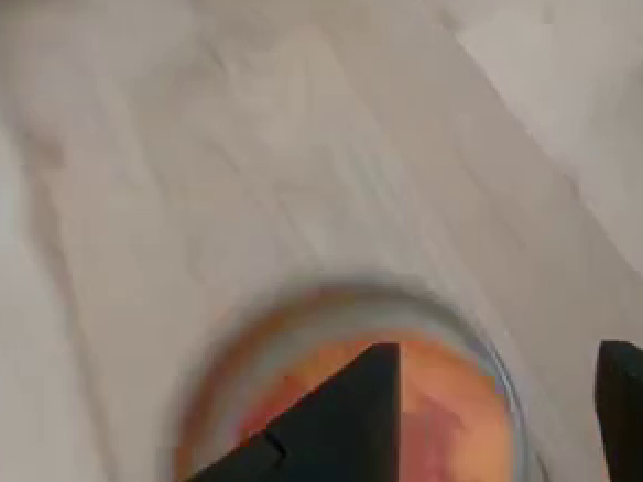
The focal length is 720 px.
What is the direct line distance between the spot at pixel (53, 461) and the spot at pixel (393, 254)?
1: 2.3 inches
2: 4.9 inches
2: 4.9 inches
How far does the spot at pixel (170, 58) lie from the point of view of this shot?
1: 8.3 inches
2: 11.9 inches
2: 11.9 inches
For the spot at pixel (190, 225) and the spot at pixel (630, 203), whose distance to the camera is larger?
1: the spot at pixel (630, 203)
2: the spot at pixel (190, 225)
2: the spot at pixel (190, 225)
